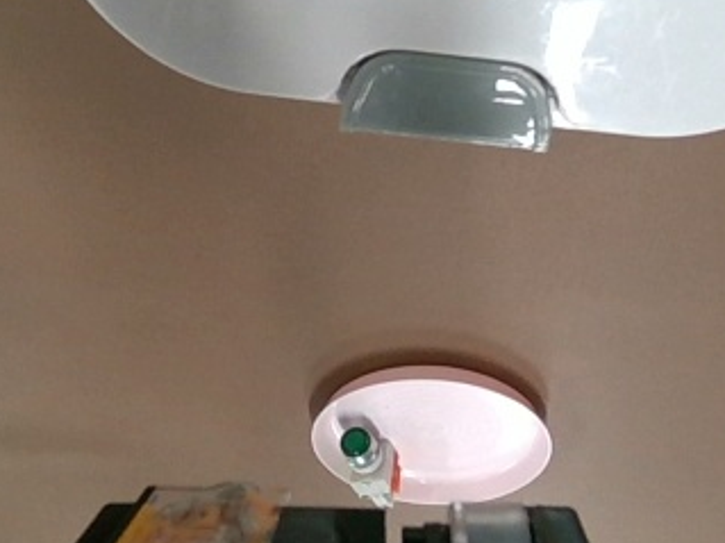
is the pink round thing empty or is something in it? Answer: something's in it
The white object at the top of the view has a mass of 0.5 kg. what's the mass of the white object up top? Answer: 0.5 kg
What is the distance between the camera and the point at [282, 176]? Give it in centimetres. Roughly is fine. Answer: 50
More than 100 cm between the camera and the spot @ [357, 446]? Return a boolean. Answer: false
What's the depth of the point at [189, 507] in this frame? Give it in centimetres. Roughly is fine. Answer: 15
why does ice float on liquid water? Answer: Ice is less dense than liquid water because its molecules form a more open crystal structure.
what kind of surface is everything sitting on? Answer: A plain brown surface.
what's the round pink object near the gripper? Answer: a plate or shallow bowl
